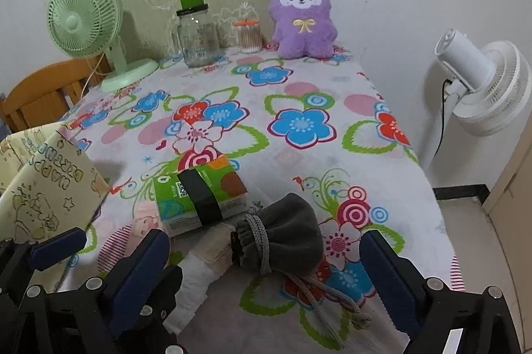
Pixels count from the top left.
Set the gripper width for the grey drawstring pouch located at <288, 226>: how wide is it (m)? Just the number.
0.054
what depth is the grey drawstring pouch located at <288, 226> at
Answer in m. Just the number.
0.148
